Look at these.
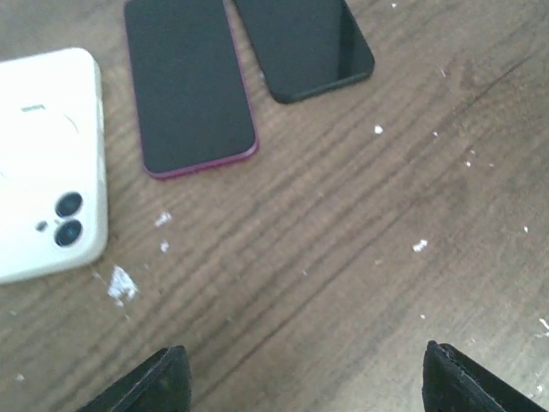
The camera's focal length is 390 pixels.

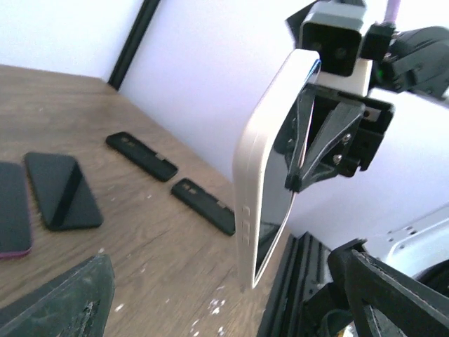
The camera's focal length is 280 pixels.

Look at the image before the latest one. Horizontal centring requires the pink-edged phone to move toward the right.
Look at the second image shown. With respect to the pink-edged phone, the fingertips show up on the right side of the frame.
